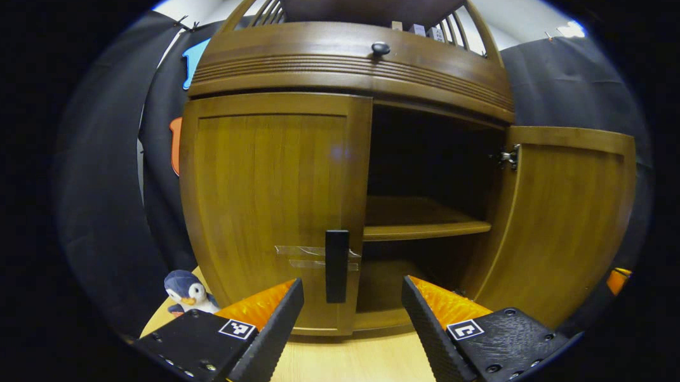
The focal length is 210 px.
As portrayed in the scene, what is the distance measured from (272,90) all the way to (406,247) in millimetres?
667

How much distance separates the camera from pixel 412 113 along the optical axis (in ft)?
0.855

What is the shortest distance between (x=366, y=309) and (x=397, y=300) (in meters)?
0.091

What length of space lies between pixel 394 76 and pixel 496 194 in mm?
278

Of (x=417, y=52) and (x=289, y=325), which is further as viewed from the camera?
(x=417, y=52)

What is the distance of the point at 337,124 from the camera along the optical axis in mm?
230

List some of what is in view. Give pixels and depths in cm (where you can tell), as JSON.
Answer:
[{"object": "toy penguin", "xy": [188, 291]}, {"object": "shoe cabinet", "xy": [348, 69], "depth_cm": 21.2}, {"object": "bench", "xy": [348, 374]}, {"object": "black handle", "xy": [336, 266], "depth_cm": 26.2}]

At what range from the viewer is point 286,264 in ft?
0.906

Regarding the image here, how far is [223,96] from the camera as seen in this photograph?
20.2 cm

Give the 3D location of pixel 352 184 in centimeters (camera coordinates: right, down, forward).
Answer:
(1.6, -0.9, 25.0)

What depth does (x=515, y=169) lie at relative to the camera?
230 mm

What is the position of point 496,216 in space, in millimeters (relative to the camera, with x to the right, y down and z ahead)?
(272, 51, 275)

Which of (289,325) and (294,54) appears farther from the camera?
(294,54)

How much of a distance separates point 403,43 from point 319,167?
0.783ft

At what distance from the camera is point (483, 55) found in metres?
0.210

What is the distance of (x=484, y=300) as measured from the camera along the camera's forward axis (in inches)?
10.89

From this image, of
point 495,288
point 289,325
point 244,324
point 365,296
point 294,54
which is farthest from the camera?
point 365,296

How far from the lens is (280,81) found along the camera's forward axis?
20.7 cm
